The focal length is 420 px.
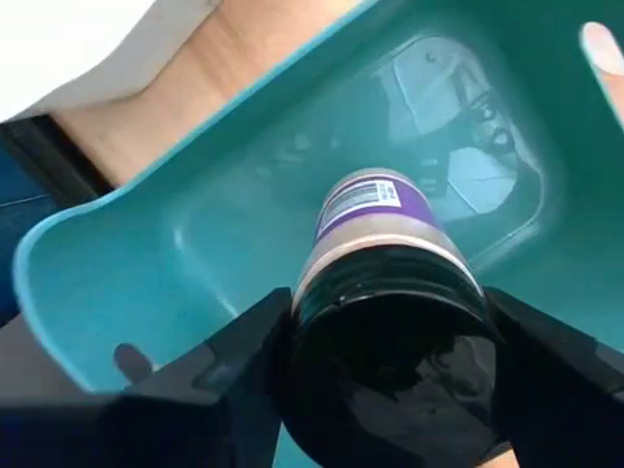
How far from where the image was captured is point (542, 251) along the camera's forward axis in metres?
0.194

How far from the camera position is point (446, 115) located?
19.1 centimetres

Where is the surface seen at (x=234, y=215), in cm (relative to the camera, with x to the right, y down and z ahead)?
(-3.8, -0.9, 21.2)

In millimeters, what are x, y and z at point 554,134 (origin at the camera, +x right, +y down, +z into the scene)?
(109, -45, 179)

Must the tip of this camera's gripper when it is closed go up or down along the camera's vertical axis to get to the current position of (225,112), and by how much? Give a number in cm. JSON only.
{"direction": "up", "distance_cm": 6.0}

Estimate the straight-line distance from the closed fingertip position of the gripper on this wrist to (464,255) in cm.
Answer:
11.6

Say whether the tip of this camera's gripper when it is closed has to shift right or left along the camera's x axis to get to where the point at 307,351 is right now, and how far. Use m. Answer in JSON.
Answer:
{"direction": "left", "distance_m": 0.021}

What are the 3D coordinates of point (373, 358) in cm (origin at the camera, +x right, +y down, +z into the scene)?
(1.0, 2.1, 6.9)

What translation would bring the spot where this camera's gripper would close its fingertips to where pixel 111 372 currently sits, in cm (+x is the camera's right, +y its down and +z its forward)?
(-9.3, 3.2, 5.2)

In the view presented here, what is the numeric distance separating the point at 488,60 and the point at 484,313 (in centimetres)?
15.0

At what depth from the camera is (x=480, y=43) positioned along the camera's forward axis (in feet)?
0.583

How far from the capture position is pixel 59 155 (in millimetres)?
210

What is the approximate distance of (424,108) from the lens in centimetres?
19.0

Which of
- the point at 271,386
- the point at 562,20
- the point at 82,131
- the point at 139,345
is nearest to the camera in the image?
the point at 271,386

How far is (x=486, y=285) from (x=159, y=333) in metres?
0.154

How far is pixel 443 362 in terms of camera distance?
0.224 feet

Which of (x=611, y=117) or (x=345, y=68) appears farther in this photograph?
(x=345, y=68)

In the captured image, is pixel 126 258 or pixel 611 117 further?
pixel 126 258

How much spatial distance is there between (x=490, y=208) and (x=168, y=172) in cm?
14.8

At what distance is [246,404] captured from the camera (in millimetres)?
52

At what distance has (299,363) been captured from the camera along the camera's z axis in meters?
0.071

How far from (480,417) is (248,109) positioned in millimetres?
132

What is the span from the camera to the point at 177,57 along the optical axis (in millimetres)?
196

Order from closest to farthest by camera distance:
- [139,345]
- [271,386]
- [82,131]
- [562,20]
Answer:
[271,386] → [562,20] → [139,345] → [82,131]

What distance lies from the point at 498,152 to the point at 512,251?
5.0 centimetres

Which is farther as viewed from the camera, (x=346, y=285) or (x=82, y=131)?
(x=82, y=131)
